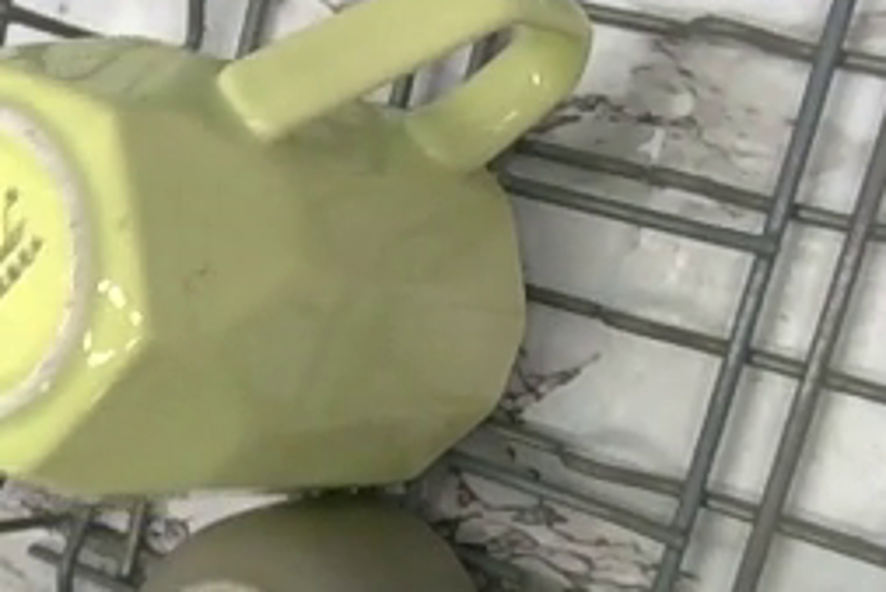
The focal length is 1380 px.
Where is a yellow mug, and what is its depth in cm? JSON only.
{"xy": [155, 267], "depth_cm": 19.0}
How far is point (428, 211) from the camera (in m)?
0.244
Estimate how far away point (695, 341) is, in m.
0.267
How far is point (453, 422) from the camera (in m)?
0.266
